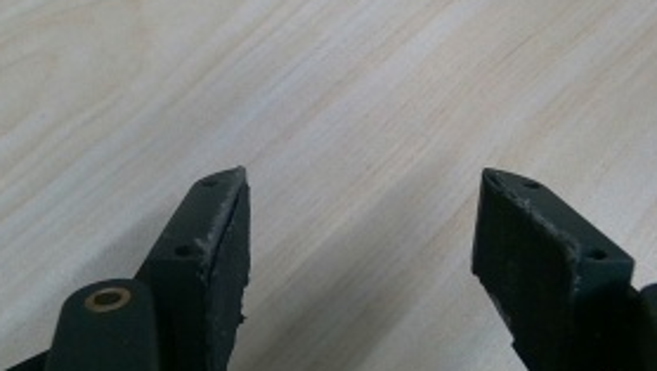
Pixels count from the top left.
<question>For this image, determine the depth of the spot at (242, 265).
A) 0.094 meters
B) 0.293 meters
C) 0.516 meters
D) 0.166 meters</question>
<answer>A</answer>
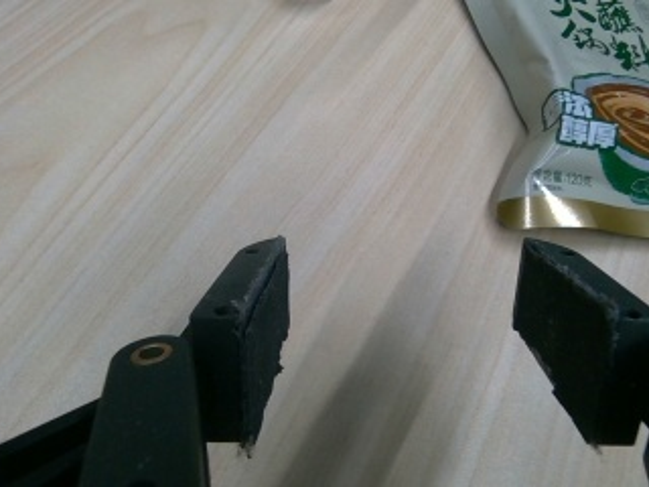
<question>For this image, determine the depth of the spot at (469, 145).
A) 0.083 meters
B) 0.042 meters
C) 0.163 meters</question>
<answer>C</answer>
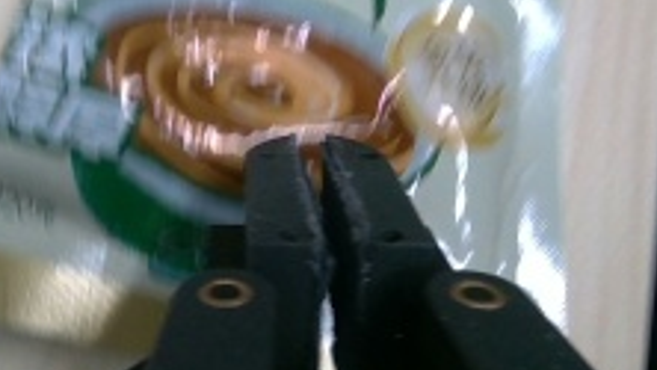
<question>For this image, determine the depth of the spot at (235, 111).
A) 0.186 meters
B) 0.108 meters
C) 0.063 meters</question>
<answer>B</answer>
